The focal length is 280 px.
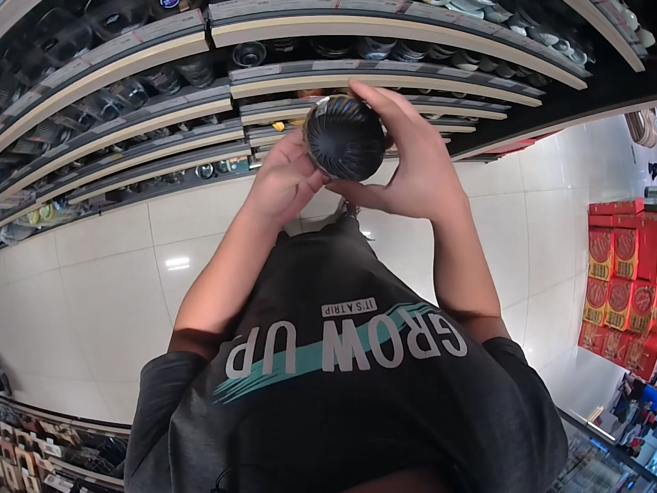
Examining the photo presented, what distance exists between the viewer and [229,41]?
0.299m

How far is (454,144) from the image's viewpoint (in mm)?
1143

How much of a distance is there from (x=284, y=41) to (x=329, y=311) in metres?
0.462

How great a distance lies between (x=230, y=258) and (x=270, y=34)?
0.322 m

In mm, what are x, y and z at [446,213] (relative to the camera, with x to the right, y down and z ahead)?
(118, -33, 260)

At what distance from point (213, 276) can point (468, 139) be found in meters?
1.164

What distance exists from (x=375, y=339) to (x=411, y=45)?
543 millimetres

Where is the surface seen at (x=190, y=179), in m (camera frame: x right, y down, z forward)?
(-0.627, -0.312, 1.145)

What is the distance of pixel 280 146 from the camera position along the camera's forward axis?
30.1 cm

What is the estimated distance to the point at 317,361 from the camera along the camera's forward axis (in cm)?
21.4

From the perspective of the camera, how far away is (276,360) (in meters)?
0.209

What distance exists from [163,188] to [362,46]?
3.544ft

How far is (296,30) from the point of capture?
1.021 feet

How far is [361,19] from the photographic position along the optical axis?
0.292 meters

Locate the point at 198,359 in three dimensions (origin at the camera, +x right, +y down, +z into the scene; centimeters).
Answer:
(-14.3, 12.5, 26.8)

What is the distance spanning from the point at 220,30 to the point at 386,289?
394 mm

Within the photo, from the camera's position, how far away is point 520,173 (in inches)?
62.61

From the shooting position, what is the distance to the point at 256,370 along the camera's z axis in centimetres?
19.9
